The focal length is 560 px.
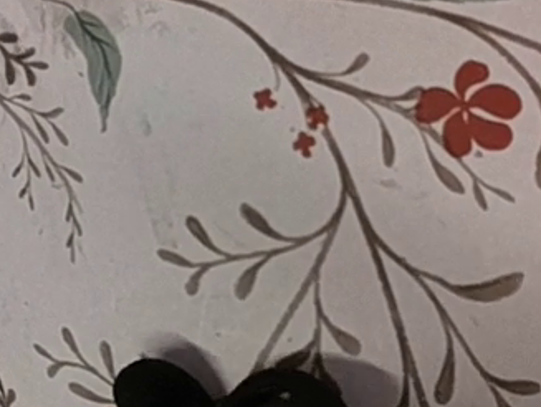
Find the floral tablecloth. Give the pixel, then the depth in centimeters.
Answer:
[490, 255], 8.2 centimeters

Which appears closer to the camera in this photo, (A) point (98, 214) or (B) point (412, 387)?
(B) point (412, 387)

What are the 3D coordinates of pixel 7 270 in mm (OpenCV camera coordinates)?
(-60, 15, 118)

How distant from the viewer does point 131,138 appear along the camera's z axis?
0.105m

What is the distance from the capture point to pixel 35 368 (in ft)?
0.381

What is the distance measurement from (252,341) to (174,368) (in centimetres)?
1.7

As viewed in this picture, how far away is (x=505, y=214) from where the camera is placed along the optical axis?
0.081 m

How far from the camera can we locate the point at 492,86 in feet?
0.267

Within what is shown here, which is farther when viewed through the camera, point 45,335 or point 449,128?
point 45,335

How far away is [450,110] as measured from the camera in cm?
8.4

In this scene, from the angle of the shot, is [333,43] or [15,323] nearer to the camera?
[333,43]

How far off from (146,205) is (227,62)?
0.030 metres

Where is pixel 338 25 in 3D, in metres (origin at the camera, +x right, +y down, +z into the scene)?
(0.011, -0.029, 0.090)

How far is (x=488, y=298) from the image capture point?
0.082m

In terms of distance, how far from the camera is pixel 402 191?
0.087 meters

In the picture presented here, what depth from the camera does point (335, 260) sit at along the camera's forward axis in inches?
3.58

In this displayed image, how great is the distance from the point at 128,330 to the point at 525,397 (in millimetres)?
74
